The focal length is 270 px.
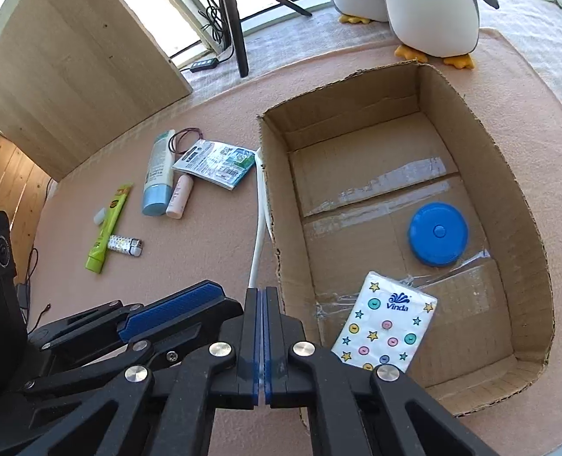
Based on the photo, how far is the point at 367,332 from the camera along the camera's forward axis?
0.527 feet

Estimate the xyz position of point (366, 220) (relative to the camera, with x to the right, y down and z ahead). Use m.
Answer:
(0.073, -0.006, 0.222)

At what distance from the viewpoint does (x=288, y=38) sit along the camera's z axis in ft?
1.249

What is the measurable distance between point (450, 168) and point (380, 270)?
0.112 m

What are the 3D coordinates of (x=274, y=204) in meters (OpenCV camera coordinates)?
(-0.005, -0.017, 0.198)

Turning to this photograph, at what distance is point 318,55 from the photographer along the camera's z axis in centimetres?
33.1

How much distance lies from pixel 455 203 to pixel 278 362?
7.88 inches

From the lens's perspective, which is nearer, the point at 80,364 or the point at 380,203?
the point at 80,364

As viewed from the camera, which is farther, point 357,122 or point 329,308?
point 357,122

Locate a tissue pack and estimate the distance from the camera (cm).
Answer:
[386, 322], 15.8 cm

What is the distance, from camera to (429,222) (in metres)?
0.187

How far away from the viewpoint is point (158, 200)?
30.8cm

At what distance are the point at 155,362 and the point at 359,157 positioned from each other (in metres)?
0.231

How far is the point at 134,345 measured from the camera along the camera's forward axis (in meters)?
0.091

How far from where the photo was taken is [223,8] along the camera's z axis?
13.03 inches

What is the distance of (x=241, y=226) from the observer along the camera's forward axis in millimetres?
275

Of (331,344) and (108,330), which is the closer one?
(108,330)

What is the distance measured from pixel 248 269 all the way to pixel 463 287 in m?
0.190
